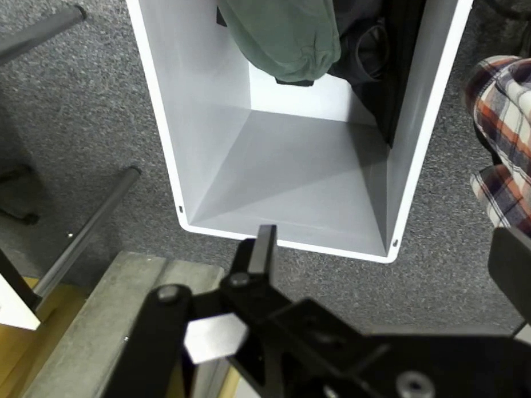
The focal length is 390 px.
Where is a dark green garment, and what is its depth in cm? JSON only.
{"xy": [279, 18], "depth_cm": 62.4}
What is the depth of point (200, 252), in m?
2.015
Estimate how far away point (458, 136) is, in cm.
133.0
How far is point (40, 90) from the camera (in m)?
1.503
